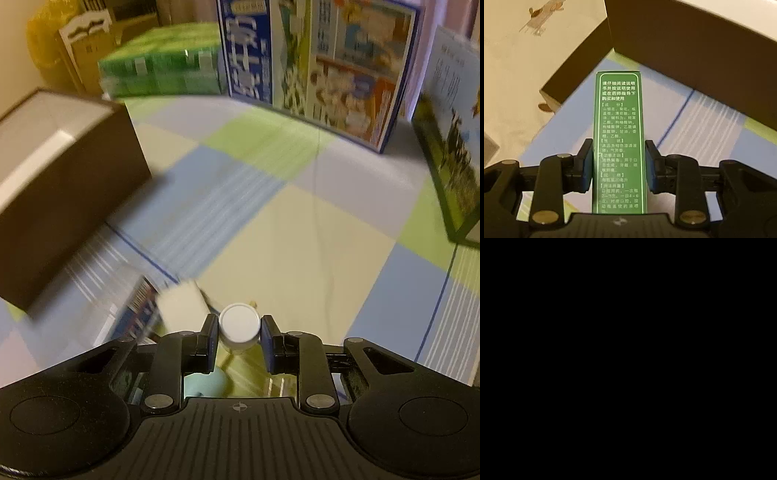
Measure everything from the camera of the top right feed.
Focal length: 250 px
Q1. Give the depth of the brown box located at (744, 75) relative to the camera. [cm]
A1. 22.2

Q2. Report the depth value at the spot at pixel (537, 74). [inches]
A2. 26.7

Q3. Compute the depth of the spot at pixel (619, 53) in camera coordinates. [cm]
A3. 31.8

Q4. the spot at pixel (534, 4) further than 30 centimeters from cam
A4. yes

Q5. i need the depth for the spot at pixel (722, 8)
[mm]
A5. 351

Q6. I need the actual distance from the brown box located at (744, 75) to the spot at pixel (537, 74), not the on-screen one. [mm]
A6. 598

